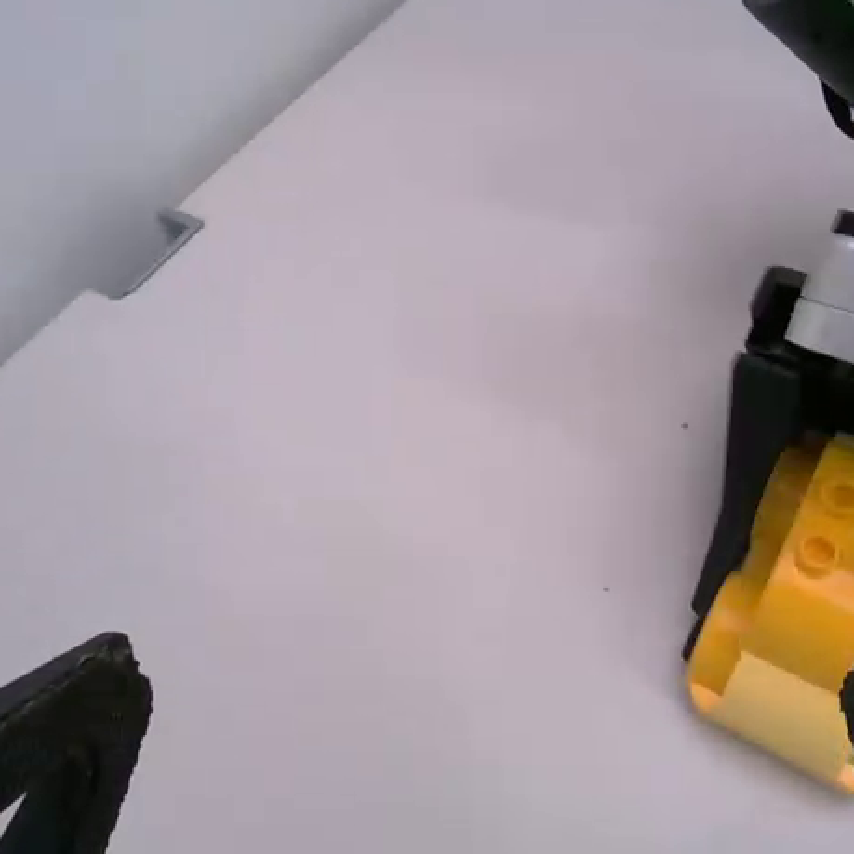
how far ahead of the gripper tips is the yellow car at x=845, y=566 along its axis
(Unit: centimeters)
8.0 cm or so.
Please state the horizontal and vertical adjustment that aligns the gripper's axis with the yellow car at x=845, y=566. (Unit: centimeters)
Go 9.2 cm to the right and 4.5 cm down.
